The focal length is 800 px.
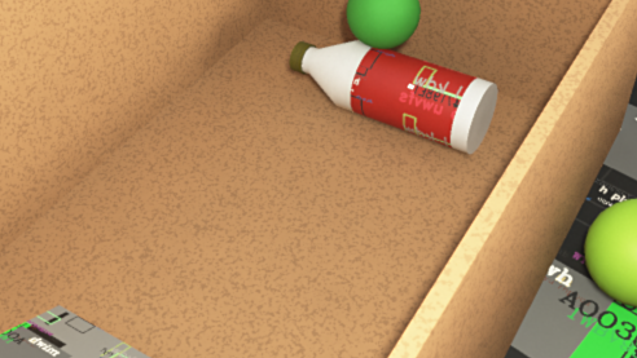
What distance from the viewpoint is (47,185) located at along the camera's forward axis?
676mm

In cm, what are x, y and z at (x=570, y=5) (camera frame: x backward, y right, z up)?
(-67.0, 21.4, 14.7)

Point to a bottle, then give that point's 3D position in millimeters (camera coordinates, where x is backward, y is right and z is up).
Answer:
(402, 91), at (-695, 73, 77)

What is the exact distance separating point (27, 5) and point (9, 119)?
8.9 centimetres

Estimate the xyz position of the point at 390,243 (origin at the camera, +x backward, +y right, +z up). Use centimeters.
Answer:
(-64.6, 5.8, -5.2)

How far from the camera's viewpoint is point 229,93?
0.790m

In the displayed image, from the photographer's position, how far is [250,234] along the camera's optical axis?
2.164ft

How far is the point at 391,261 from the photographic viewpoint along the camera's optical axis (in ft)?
2.078

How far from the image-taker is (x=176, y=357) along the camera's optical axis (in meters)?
0.581

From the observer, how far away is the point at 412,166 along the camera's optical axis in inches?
27.86

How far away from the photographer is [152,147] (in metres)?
0.739

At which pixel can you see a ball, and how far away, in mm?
(383,12), 682 mm

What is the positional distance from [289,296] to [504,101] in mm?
300

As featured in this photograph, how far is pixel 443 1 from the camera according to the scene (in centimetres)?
73.8
